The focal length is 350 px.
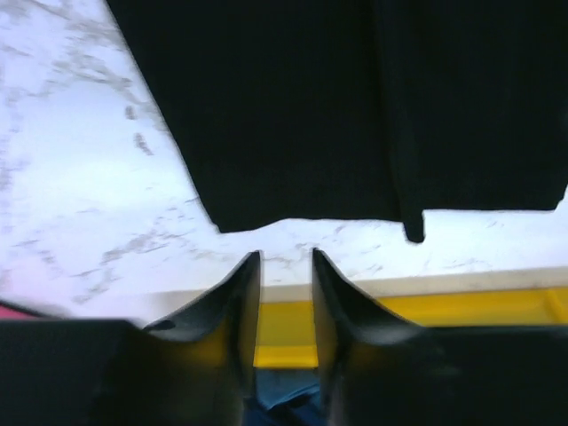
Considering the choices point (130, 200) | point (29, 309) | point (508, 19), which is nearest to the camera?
point (508, 19)

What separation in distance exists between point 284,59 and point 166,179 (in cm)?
11.5

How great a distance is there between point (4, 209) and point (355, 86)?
11.11 inches

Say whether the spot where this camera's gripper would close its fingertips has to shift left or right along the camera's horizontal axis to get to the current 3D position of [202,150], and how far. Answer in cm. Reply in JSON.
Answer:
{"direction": "left", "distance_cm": 5.1}

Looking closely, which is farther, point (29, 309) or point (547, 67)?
point (29, 309)

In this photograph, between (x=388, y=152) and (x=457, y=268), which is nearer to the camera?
(x=388, y=152)

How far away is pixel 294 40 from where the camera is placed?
16.6 centimetres

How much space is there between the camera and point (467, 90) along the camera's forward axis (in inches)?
6.74

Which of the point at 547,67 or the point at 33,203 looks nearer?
the point at 547,67

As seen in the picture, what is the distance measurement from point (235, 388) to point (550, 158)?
0.677 feet

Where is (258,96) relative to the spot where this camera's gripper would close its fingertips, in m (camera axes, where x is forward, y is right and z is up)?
(0.036, -0.015, 0.082)

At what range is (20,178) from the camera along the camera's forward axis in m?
0.250

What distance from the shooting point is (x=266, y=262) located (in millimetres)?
278

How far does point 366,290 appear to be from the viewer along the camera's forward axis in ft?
0.944

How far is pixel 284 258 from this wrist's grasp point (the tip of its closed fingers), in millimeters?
125

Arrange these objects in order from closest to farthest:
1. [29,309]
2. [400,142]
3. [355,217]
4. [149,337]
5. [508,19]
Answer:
1. [149,337]
2. [508,19]
3. [400,142]
4. [355,217]
5. [29,309]

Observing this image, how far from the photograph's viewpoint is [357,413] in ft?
0.201

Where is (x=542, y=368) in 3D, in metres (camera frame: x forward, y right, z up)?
(0.031, 0.023, -0.014)

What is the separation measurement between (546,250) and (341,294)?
8.57 inches

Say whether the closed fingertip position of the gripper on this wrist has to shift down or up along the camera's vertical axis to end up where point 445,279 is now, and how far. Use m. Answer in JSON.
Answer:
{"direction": "down", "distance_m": 0.032}

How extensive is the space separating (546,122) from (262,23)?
0.500ft

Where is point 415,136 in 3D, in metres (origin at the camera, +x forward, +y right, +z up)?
(0.190, 0.070, 0.043)

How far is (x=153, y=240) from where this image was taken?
0.907 ft

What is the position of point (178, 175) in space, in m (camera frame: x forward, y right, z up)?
(0.232, -0.073, 0.026)

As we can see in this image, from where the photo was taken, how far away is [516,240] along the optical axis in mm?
235

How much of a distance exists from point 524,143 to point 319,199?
0.118 meters

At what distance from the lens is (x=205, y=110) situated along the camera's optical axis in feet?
0.637
